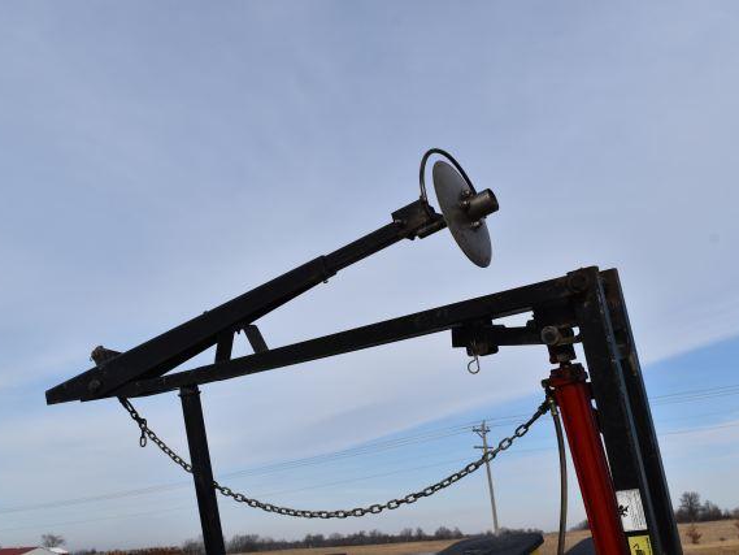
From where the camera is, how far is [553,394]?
3.78 m

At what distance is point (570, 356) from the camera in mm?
3754

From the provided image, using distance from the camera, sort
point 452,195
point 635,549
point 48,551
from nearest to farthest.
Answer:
point 635,549 → point 452,195 → point 48,551

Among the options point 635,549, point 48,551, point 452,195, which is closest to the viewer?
point 635,549

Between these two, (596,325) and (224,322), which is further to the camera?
(224,322)

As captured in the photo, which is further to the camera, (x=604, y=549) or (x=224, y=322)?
(x=224, y=322)

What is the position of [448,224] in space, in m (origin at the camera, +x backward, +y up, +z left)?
(-4.30, 0.32, -0.47)

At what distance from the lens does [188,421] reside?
205 inches

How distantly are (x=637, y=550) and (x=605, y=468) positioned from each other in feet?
1.30

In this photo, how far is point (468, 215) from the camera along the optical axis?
4.58 metres

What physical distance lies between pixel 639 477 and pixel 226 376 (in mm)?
2787

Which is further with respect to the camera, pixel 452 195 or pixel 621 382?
pixel 452 195

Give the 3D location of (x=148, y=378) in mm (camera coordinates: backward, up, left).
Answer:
(-5458, -758, 1651)

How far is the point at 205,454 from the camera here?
17.1ft

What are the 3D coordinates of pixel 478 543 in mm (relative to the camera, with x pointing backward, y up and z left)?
(-5075, -1860, -762)

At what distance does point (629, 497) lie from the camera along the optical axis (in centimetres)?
341

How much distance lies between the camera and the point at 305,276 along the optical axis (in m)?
5.02

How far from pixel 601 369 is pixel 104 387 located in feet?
12.2

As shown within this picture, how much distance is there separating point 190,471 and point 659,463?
324 centimetres

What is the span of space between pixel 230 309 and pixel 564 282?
2522 mm

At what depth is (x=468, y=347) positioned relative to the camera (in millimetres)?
4147

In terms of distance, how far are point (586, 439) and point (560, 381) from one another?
31cm

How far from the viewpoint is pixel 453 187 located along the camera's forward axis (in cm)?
456
